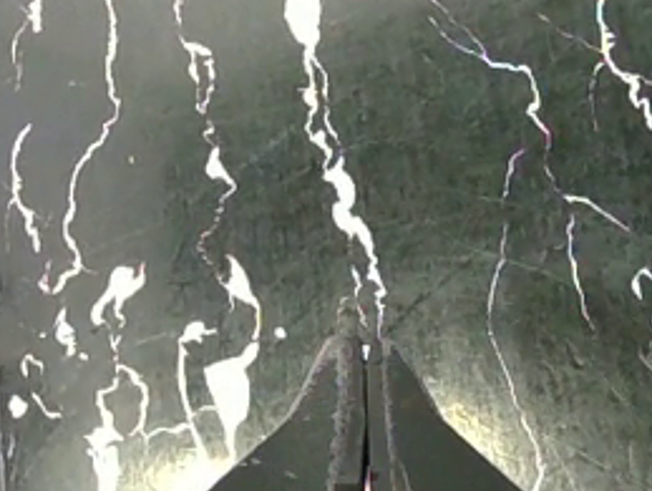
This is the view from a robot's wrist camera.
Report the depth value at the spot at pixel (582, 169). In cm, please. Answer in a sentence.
From the lens, the spot at pixel (582, 169) is about 23.1 cm away.
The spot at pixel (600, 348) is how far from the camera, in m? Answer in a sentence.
The distance from the camera to the spot at pixel (600, 348) is 0.226 m.
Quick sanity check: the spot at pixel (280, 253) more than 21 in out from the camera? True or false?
false
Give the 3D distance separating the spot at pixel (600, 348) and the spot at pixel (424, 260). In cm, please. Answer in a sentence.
Between the spot at pixel (600, 348) and the spot at pixel (424, 260), the distance is 4.9 cm.
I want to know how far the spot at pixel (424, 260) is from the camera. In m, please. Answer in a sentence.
The range from the camera to the spot at pixel (424, 260) is 0.249 m.
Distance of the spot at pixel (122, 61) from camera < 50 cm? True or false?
true
